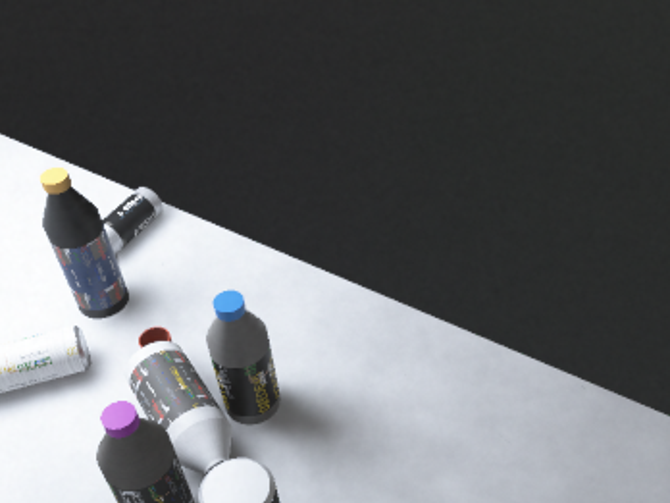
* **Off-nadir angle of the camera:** 47°
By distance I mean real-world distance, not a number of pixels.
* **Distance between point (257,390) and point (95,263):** 26.1 cm
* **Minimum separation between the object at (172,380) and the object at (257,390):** 0.9 cm
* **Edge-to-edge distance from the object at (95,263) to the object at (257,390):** 19.9 cm
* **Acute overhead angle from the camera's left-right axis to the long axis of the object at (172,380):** 59°
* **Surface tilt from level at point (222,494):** 0°
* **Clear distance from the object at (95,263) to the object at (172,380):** 13.5 cm
